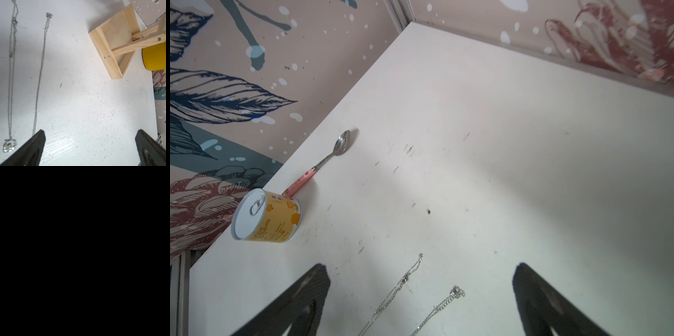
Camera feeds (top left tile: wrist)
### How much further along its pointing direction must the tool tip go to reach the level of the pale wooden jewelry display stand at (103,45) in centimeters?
Approximately 20.1 cm.

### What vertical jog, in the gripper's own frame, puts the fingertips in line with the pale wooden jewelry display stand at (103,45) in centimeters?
Estimate: 5.0 cm up.

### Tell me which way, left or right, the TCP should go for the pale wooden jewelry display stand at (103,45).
Should be right.

